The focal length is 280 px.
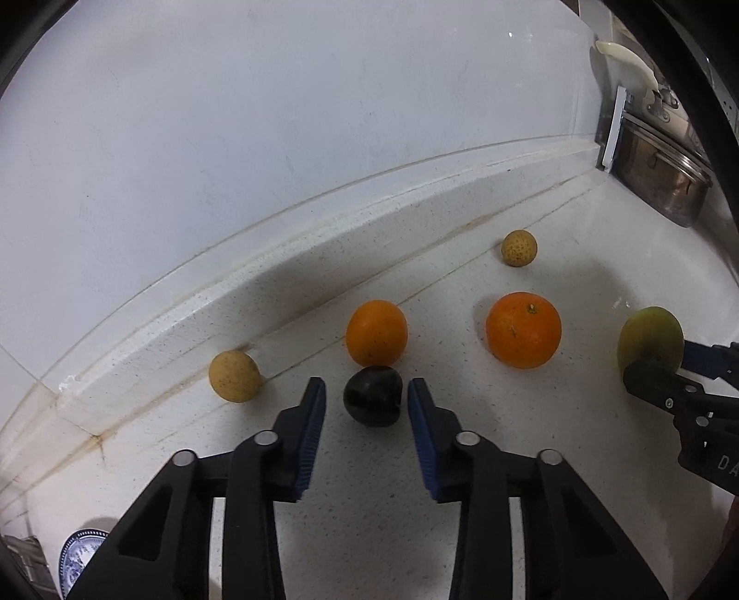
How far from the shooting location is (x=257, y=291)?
143mm

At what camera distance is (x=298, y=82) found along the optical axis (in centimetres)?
9.4

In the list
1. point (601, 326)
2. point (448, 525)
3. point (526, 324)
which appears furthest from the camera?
point (601, 326)

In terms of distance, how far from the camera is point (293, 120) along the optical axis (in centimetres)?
10.7

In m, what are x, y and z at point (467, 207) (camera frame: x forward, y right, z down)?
(0.197, 0.077, -0.080)

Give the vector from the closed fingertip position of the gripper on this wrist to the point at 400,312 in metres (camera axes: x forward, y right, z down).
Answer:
(0.009, 0.017, -0.035)

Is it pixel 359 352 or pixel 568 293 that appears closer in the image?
pixel 359 352

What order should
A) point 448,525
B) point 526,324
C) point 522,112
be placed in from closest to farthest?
1. point 448,525
2. point 526,324
3. point 522,112

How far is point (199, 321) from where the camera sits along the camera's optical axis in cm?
13.2

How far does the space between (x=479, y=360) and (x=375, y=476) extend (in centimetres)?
8.0

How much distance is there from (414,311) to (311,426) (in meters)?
0.099

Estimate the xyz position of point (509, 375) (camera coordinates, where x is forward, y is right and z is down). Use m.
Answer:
(0.135, 0.076, 0.033)

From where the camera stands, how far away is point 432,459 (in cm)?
7.3

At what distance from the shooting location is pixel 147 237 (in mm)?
100

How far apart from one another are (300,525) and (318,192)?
0.165 meters

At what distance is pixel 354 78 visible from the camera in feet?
0.345

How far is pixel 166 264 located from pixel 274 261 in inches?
2.30

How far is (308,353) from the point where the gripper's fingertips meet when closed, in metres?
0.043

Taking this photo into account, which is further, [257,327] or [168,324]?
[257,327]

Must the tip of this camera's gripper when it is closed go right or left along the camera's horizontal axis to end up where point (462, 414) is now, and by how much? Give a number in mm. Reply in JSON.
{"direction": "right", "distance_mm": 46}

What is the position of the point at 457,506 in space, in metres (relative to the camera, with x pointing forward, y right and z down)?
(0.098, 0.040, 0.084)

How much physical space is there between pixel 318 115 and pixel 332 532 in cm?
19.1

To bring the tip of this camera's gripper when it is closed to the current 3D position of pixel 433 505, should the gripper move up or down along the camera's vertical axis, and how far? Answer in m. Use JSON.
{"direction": "down", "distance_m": 0.049}

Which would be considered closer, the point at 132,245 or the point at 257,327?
the point at 132,245

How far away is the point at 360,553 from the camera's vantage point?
0.292ft

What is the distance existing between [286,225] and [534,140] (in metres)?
0.257

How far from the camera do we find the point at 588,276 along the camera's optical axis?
0.172 metres
